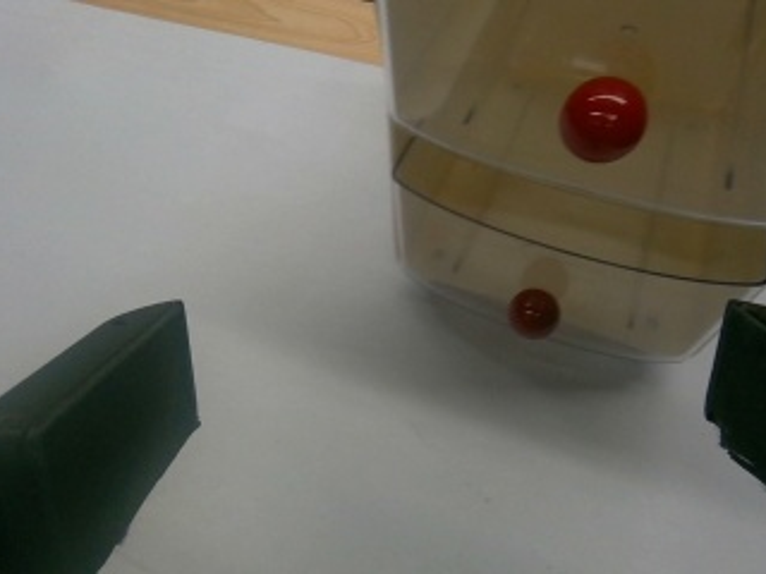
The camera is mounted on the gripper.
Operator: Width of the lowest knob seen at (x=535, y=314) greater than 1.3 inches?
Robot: Nope
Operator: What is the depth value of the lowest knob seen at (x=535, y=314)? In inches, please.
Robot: 7.0 inches
